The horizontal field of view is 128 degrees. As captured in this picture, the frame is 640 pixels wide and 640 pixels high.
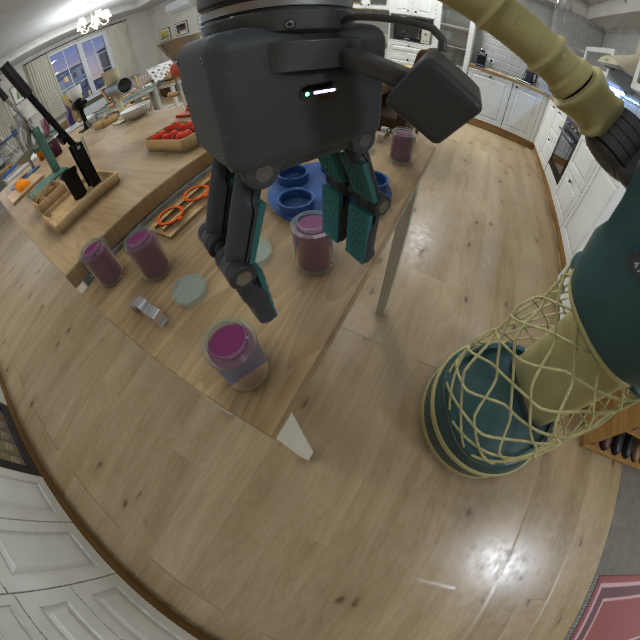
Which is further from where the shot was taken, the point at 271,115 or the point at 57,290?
the point at 57,290

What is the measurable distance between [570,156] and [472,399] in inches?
91.97

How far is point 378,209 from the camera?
6.69 inches

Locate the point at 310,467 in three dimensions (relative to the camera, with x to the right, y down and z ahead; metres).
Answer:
(-0.037, 0.569, 1.003)

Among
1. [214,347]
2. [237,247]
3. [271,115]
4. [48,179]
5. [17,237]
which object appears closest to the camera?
[271,115]

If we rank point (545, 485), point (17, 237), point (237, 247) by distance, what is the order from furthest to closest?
point (17, 237) > point (545, 485) > point (237, 247)

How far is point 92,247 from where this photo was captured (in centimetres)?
36.3

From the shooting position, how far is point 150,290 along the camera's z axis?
401mm

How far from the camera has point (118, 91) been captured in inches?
28.89

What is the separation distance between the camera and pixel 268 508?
916 millimetres

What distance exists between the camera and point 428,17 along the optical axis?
74.91 inches

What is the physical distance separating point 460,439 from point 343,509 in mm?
502

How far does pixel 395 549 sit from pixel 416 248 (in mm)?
1531

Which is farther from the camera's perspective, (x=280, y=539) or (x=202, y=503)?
(x=202, y=503)

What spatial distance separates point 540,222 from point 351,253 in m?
2.52

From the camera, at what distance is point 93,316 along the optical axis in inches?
55.18

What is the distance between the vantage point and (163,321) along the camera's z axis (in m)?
0.36

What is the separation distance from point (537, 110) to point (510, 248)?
270.6cm

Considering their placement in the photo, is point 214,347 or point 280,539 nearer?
point 214,347

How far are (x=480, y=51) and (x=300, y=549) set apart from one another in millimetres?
5021

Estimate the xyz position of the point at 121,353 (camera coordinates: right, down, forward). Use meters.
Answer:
(-1.062, 0.179, 1.269)

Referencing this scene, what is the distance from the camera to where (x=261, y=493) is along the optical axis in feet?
3.11

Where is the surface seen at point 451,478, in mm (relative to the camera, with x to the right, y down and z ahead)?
(529, 638, 945)
